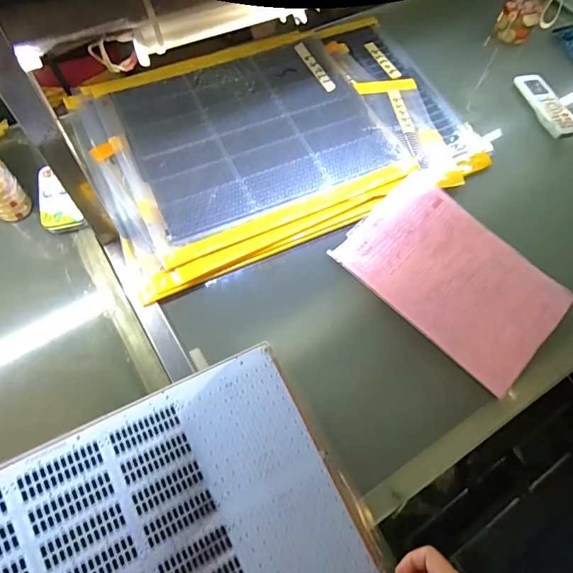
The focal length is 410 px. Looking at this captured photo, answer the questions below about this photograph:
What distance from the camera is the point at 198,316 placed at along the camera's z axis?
1.828ft

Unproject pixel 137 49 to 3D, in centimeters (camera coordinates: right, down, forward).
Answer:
(-14.4, -22.9, 39.5)

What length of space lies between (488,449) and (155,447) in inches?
35.09

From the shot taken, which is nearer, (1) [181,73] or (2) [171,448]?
(2) [171,448]

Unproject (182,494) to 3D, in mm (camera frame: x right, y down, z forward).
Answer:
(-116, 233, 456)

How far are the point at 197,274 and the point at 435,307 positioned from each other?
34.0cm

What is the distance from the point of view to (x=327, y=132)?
0.692 m

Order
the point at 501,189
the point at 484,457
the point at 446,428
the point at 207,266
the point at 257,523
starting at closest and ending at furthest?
the point at 257,523 < the point at 446,428 < the point at 207,266 < the point at 501,189 < the point at 484,457

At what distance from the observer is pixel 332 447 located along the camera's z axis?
0.488 metres

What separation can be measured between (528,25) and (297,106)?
481 mm

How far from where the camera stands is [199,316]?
21.95 inches

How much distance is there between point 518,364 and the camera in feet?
1.804

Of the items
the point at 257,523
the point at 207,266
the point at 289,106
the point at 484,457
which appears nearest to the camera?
the point at 257,523

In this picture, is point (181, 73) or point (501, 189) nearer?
point (181, 73)

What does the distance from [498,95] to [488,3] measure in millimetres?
181

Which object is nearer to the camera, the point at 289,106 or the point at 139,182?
the point at 139,182

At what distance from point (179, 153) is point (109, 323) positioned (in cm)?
29.4

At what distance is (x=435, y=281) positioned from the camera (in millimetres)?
597

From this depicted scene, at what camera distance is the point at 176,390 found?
19.67 inches

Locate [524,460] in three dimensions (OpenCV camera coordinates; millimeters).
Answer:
(577, 422, 991)

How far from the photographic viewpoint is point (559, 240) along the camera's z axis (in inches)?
30.94

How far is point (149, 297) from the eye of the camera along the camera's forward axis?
559 millimetres

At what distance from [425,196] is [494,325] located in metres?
0.219
